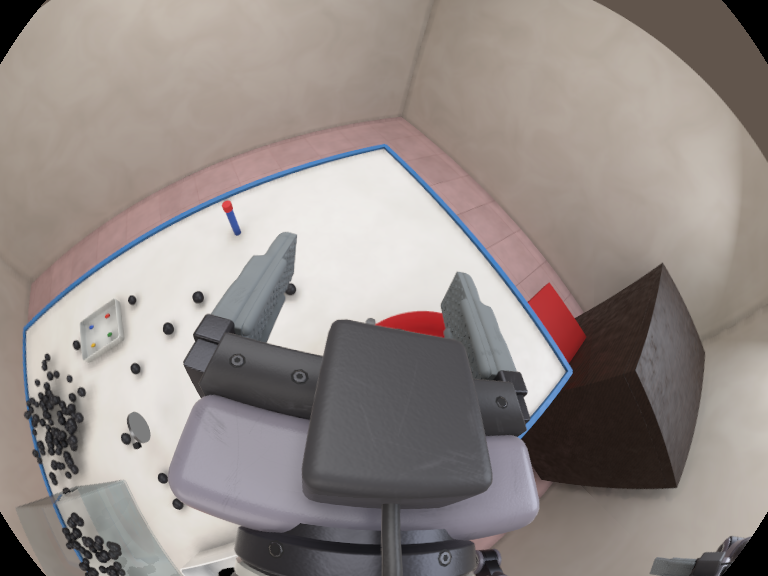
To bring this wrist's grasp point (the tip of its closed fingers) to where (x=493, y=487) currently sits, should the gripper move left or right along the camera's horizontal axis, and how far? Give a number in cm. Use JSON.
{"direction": "right", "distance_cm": 3.3}

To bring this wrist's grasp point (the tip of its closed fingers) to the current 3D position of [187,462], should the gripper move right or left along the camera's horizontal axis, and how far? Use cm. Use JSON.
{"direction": "left", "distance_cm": 3.5}

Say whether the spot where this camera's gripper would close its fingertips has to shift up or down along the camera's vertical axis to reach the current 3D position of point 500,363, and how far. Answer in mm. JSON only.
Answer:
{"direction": "down", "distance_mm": 41}

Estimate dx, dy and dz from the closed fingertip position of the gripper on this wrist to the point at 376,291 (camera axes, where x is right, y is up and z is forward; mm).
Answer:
(-13, -19, 513)

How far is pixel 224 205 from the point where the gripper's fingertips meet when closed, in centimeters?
60.1

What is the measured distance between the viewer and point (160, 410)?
42.7 cm

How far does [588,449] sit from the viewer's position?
2.494 ft

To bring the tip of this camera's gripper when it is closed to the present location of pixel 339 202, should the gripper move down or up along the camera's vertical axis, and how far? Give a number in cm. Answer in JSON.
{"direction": "up", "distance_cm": 25.2}

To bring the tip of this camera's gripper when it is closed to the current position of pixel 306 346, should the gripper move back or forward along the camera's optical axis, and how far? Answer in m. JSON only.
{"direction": "forward", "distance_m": 0.419}

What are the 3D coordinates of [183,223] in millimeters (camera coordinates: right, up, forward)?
(-625, 201, 655)

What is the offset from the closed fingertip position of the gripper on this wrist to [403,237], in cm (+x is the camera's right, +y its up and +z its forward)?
(6.2, 13.7, 60.7)

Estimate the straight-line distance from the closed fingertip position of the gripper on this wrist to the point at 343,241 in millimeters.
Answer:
586

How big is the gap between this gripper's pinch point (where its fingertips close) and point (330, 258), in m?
0.55

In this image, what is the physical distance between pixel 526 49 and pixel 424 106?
1.22 meters

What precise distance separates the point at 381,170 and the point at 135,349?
3.136 feet

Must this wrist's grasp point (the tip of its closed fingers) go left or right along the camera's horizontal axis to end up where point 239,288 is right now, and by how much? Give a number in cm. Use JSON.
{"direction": "left", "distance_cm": 5.2}

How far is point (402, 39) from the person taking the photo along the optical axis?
1627mm

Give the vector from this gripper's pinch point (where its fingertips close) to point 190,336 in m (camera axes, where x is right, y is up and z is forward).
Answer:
(-0.463, -0.127, 0.367)

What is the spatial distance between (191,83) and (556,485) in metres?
3.47

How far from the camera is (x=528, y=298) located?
1.69 metres
